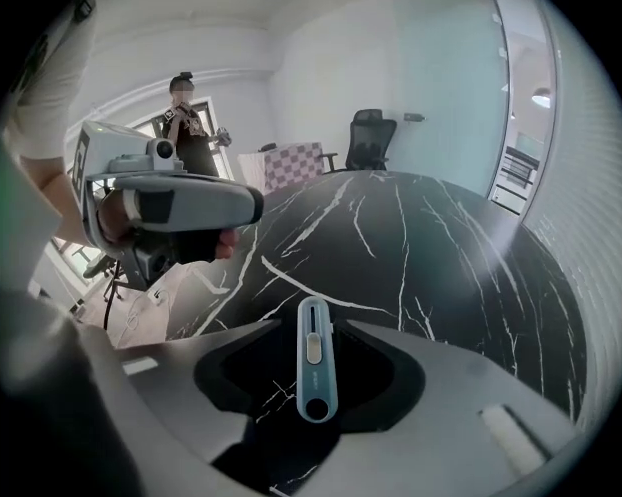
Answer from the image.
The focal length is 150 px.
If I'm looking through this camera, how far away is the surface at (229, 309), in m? 0.159 metres
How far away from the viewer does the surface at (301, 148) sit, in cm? 124.0 centimetres
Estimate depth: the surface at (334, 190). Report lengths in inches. 15.2 inches
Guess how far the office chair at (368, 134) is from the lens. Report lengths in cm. 127.1 centimetres
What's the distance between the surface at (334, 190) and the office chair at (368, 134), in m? 1.442 metres
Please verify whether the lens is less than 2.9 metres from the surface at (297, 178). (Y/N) Y
